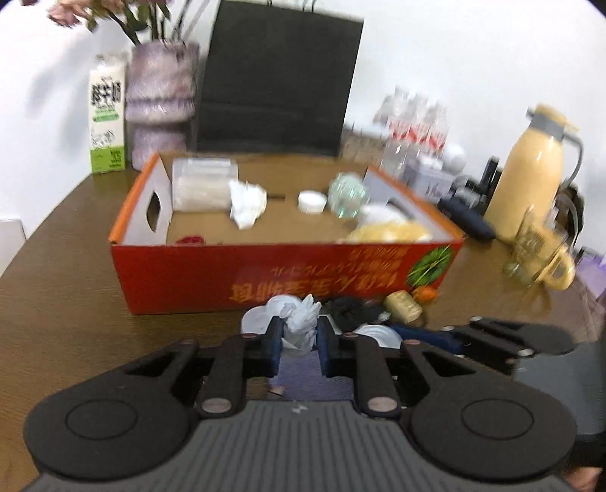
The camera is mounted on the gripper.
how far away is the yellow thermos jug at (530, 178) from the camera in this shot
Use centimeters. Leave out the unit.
40.0

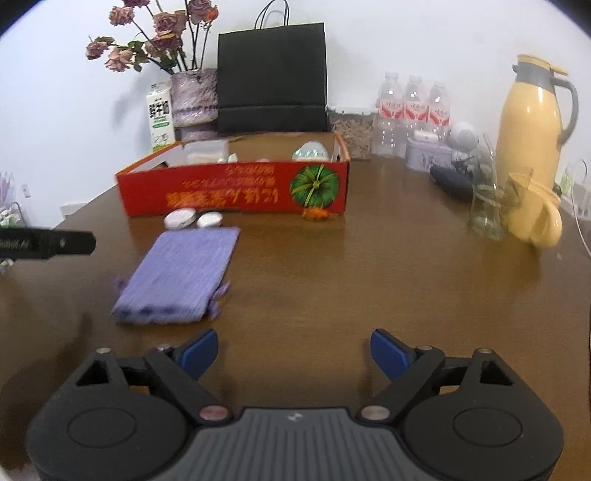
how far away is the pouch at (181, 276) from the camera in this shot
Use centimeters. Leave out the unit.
22.4

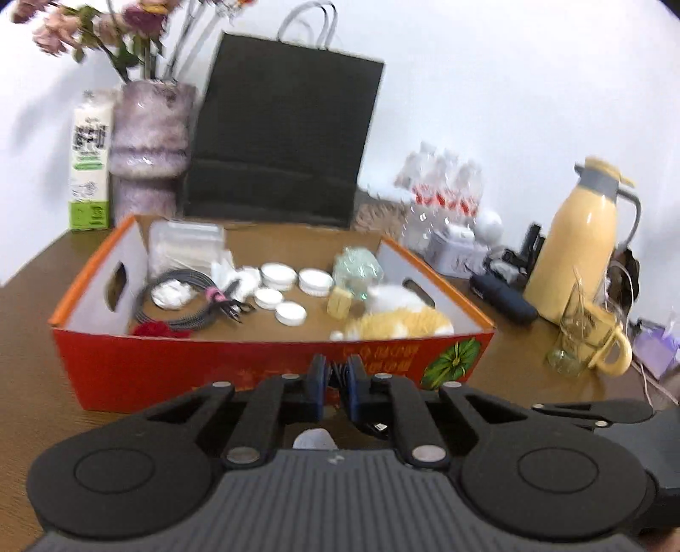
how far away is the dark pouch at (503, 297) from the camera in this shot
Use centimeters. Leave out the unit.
44.9

